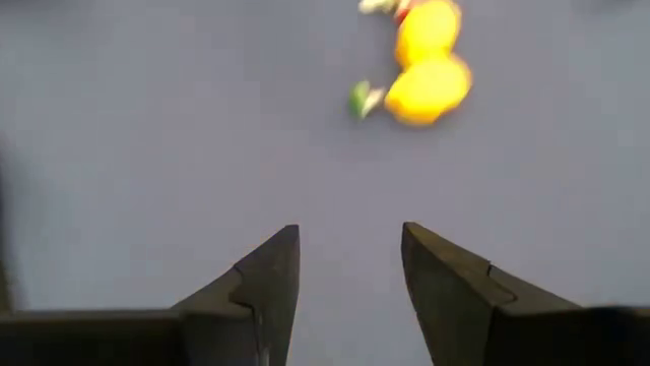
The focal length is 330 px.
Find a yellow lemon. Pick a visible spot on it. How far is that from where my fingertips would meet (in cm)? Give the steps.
Where the fingertips would meet: at (356, 238), depth ~ 10.9 cm
Yellow lemon: at (430, 89), depth ~ 26.9 cm
Forward = object depth - fingertip depth = 26.9 - 10.9 = 16.0 cm
Right of the fingertips ~ 7.6 cm
Down from the fingertips ~ -9.4 cm
Total distance = sqrt(forward**2 + right**2 + down**2) = sqrt(16.0**2 + 7.6**2 + (-9.4)**2) = 20.1 cm
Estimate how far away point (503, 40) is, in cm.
32.9
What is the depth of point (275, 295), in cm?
7.1
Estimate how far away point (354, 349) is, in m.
0.246
